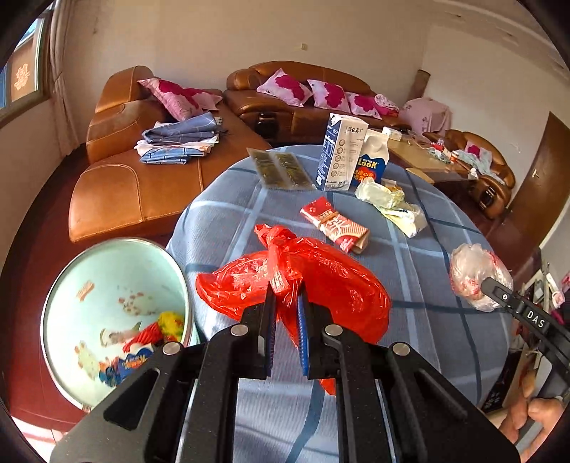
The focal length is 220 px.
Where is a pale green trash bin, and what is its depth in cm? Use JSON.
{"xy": [118, 285], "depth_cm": 26.4}
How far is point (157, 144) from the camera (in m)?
0.766
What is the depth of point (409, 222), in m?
0.305
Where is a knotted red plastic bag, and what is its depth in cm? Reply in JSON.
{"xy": [320, 281], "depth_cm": 12.2}
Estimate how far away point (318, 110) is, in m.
1.894
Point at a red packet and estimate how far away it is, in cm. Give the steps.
Pixel: (335, 224)
Endpoints: (307, 204), (365, 247)
Apparent size = sqrt((365 - 307)^2 + (247 - 204)^2) = 72 px
Real size: about 9.8 cm
Depth = focal length * real size / apparent size = 220 * 9.8 / 72 = 29.9 cm
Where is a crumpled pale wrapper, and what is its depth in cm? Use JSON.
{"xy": [388, 203], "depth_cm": 32.5}
